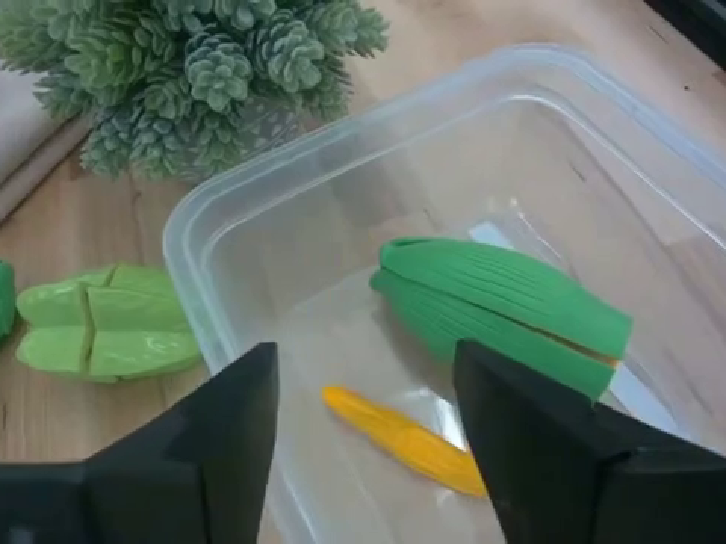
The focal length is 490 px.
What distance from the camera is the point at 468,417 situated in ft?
0.326

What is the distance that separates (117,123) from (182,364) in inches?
3.75

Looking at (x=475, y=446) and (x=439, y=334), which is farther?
(x=439, y=334)

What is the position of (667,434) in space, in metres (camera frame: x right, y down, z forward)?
(0.040, 0.022, 0.068)

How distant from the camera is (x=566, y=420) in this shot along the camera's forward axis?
0.070 meters

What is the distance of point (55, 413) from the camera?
0.193 metres

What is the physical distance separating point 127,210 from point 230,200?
111 millimetres

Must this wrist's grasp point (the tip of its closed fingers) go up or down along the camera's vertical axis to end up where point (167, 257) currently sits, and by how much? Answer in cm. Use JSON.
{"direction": "up", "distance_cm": 2.4}

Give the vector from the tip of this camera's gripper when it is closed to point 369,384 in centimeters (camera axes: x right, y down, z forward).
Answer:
(0.1, 2.6, 8.9)

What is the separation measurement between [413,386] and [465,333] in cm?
4.1

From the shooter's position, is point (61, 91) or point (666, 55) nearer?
point (61, 91)

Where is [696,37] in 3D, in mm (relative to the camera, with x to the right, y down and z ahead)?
(189, -134, 295)

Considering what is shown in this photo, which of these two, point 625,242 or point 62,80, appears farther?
point 625,242

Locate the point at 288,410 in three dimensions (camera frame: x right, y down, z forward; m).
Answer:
(-0.030, 0.055, 0.194)

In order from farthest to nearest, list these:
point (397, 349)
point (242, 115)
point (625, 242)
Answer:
point (625, 242)
point (397, 349)
point (242, 115)

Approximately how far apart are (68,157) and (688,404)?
318mm

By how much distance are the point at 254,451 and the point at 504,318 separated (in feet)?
0.345

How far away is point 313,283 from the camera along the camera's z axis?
222mm

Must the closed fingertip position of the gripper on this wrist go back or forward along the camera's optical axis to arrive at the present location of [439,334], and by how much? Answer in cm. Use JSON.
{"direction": "forward", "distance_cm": 6.6}

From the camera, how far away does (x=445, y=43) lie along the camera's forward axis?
0.304 m

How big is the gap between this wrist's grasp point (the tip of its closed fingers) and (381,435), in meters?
0.082

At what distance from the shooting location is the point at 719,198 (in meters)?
0.162

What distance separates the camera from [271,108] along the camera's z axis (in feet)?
0.593

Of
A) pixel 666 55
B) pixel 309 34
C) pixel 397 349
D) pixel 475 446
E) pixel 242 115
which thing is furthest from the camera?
pixel 666 55

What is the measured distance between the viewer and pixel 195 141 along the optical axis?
18.1 centimetres

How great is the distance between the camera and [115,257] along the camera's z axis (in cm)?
23.1

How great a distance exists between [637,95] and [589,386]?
103 millimetres
